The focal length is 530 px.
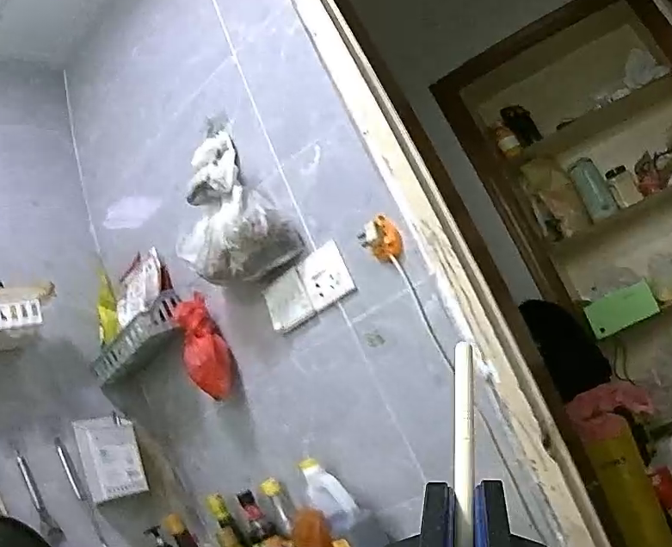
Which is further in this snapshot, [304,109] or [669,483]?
[669,483]

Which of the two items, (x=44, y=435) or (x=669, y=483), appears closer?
(x=44, y=435)

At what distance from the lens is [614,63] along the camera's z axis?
180.7cm

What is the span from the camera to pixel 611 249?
1.826 metres

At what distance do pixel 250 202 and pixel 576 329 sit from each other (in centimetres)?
127.1

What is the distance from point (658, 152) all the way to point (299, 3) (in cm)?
151.1

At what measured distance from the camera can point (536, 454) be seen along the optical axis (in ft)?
2.241

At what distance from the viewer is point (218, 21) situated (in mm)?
1026

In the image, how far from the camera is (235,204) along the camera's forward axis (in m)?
0.870

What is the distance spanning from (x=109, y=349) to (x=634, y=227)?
5.876ft

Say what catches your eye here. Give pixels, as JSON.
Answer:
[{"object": "chopstick", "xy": [461, 433]}]

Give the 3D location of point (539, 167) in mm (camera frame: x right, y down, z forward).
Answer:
(764, -430, 1923)

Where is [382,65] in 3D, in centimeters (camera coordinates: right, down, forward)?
(7.0, -38.9, 93.7)

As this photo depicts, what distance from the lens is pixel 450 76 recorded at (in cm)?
205.2

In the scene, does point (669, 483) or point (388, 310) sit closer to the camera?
point (388, 310)

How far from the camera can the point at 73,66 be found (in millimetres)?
1392

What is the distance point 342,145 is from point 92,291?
72.8 centimetres

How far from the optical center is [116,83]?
123.6cm
